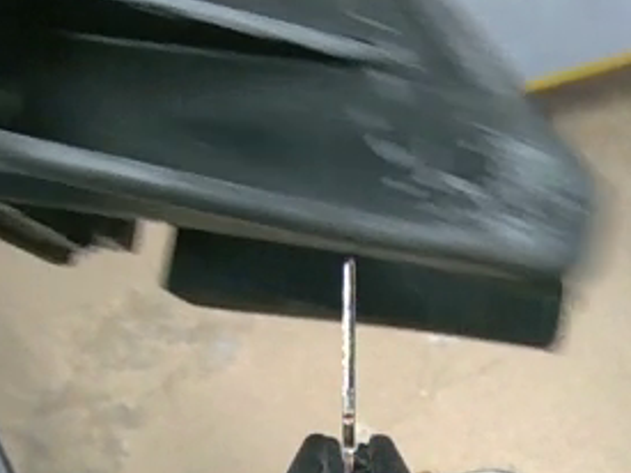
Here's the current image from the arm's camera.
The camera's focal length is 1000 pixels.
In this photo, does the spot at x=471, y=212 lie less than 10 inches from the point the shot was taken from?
Yes
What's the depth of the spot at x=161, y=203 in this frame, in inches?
4.8 inches
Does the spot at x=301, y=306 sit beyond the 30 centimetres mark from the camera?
No
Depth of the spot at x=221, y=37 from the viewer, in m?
0.128 metres
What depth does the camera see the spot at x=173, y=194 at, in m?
0.122 metres
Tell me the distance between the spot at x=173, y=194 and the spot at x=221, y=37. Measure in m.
0.021 metres
